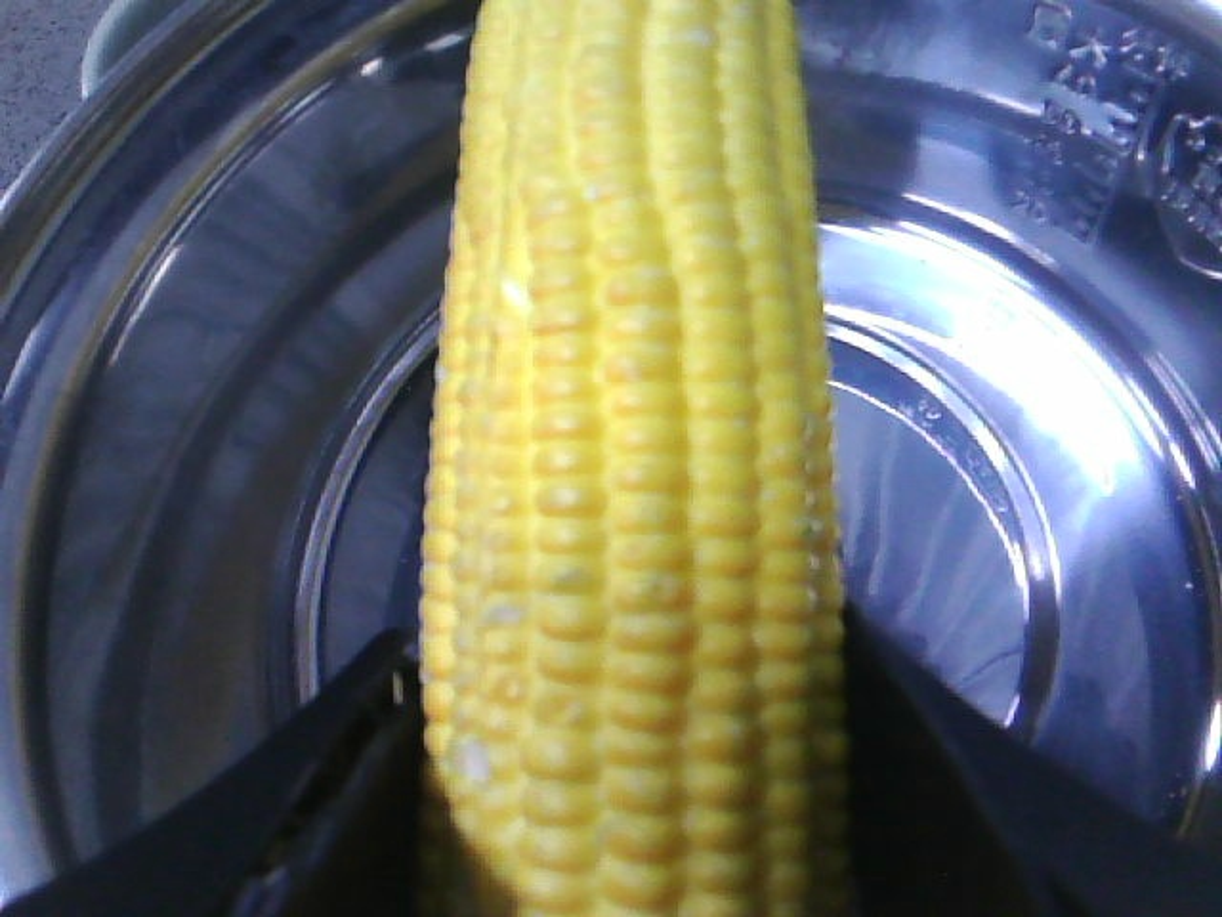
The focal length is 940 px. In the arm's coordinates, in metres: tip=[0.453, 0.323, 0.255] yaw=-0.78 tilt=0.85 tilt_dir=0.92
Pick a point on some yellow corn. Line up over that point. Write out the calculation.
Yellow corn: pixel (632, 438)
Where the gripper would land: (629, 694)
Gap right in the image ≈ 0.006 m
Gap up in the image ≈ 0.015 m
Image right, in the arm's axes = (cos(yaw), sin(yaw)) = (cos(-0.78), sin(-0.78)) = (0.711, -0.703)
Image up, in the arm's axes = (-sin(yaw), cos(yaw)) = (0.703, 0.711)
Move = gap right * image right + gap up * image up = 0.006 * (0.711, -0.703) + 0.015 * (0.703, 0.711) = (0.015, 0.006) m
New position = tip + move = (0.453, 0.323) + (0.015, 0.006) = (0.468, 0.329) m
Length of the move = sqrt(0.015^2 + 0.006^2) = 0.016 m
Lined up before moving (within 0.02 m)? 0.016 < 0.02, so yes
